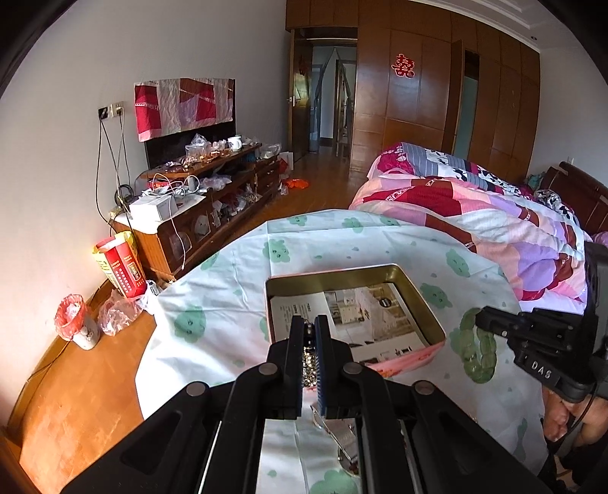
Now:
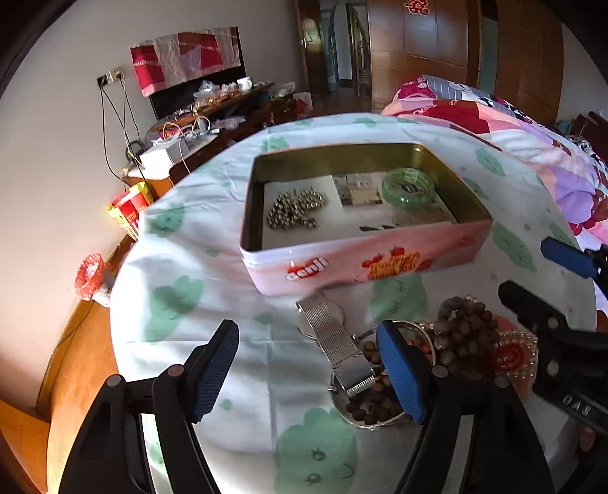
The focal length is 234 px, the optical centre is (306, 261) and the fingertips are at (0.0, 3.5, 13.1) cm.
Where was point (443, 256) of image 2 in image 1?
[408, 367]
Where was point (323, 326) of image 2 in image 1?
[332, 423]
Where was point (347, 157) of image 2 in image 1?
[337, 278]
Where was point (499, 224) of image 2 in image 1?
[457, 329]
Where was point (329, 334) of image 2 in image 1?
[337, 429]
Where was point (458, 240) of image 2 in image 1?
[419, 357]
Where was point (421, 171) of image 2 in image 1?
[395, 285]
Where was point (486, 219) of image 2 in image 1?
[440, 341]
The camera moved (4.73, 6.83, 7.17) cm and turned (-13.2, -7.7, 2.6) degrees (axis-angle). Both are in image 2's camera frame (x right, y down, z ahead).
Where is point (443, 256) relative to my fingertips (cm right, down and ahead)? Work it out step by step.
Match in image 1: (408, 367)
Lens distortion: too large to triangulate
Depth by eye: about 16.2 cm
Right of the camera: about 10.8 cm
Down from the camera: about -0.4 cm
Offset = (right, down, depth) - fingertips = (10.8, -0.4, 16.2) - (0.0, 3.5, 13.1) = (10.8, -3.9, 3.1) cm
Between the fingers? no
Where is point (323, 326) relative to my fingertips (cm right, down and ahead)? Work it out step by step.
Match in image 1: (332, 423)
Lens distortion: too large to triangulate
Depth by eye: about 14.1 cm
Right of the camera = (x - centre x) * depth / focal length = (323 - 306) * 14.1 / 234 = 1.0 cm
Down from the camera = (y - centre y) * depth / focal length = (326 - 261) * 14.1 / 234 = 3.9 cm
Offset = (right, down, depth) - fingertips = (1.0, 3.9, 14.1) - (0.0, 3.5, 13.1) = (1.0, 0.4, 1.0) cm
Between the fingers? maybe
